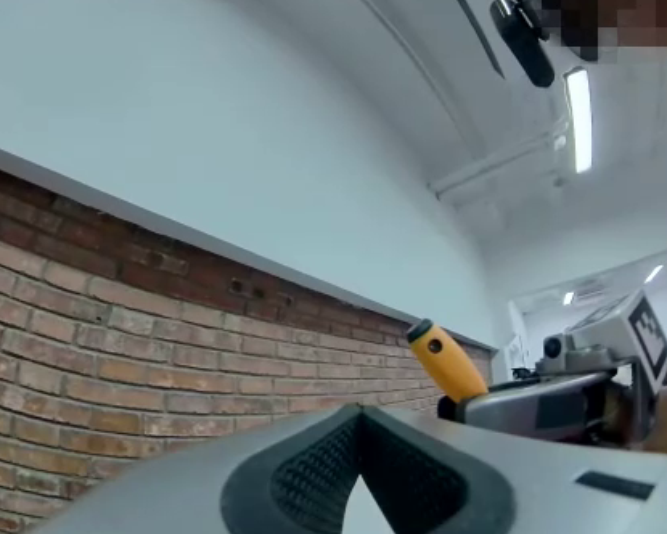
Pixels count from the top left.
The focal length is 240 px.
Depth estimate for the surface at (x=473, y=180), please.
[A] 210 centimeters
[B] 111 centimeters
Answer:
[A]
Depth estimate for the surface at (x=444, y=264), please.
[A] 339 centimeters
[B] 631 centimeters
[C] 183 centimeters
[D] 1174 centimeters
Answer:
[C]
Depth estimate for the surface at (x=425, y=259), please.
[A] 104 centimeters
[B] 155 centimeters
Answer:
[B]
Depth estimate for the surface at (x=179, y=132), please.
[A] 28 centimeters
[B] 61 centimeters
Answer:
[B]
